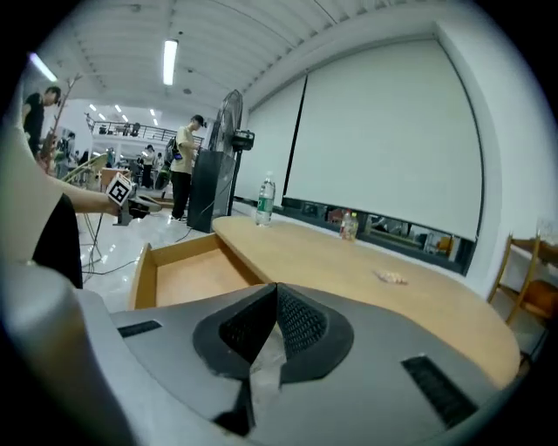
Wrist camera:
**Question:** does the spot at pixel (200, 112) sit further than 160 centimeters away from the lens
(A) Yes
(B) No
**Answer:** A

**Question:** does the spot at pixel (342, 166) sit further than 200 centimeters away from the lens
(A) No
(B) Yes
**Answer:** A

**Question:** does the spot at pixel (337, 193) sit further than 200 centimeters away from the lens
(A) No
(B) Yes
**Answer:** A

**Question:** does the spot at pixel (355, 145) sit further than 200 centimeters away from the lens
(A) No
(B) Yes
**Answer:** A

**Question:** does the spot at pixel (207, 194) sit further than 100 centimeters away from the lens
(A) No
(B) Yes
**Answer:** B

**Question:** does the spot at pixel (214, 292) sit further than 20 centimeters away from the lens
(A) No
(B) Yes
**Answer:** B

